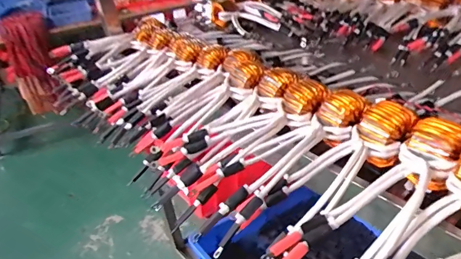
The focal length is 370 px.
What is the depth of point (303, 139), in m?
0.492
